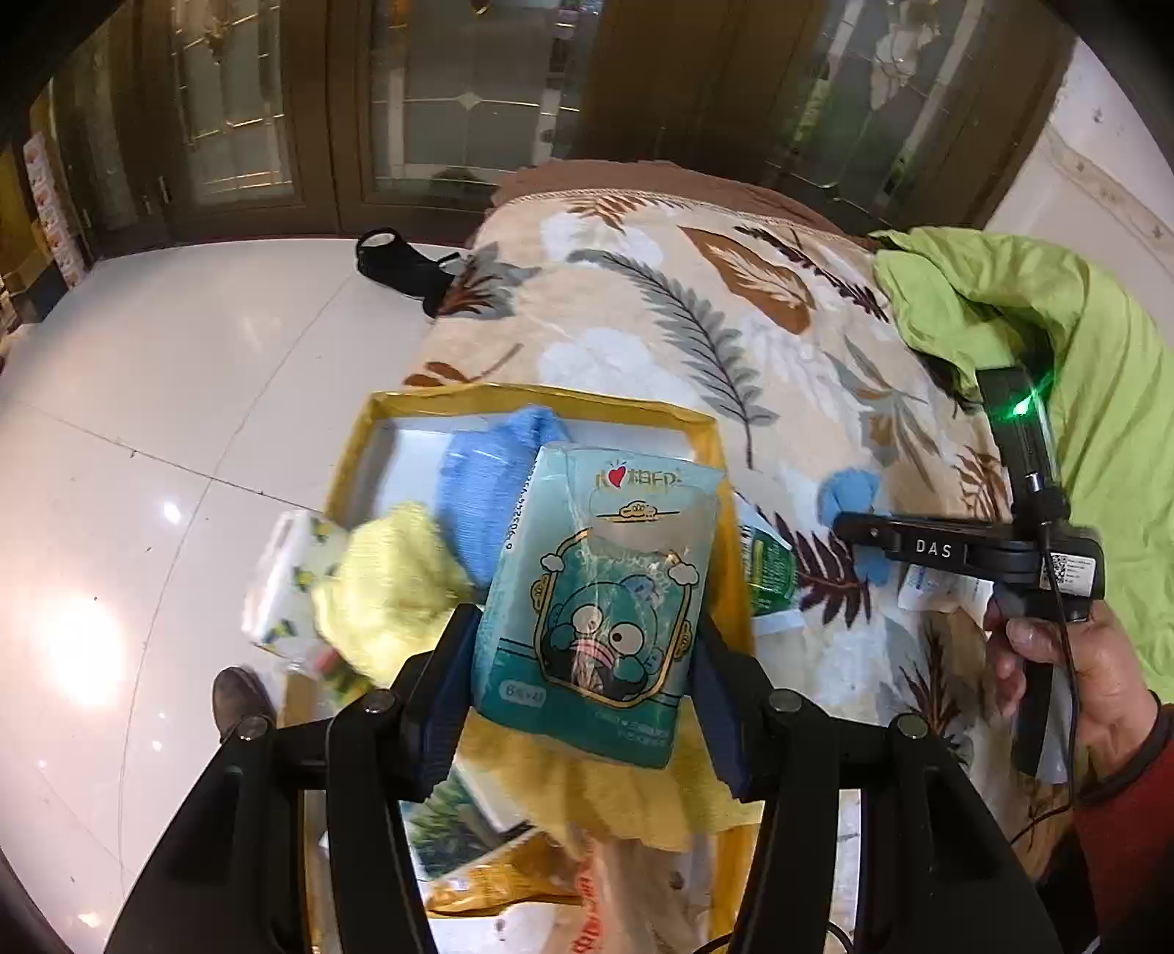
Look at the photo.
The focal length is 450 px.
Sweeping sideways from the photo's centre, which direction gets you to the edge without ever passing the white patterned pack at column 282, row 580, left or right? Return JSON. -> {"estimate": "right"}
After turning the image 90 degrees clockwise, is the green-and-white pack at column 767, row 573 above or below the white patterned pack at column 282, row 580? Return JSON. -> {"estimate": "below"}
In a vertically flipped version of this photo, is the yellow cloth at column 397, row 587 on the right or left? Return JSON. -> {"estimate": "left"}
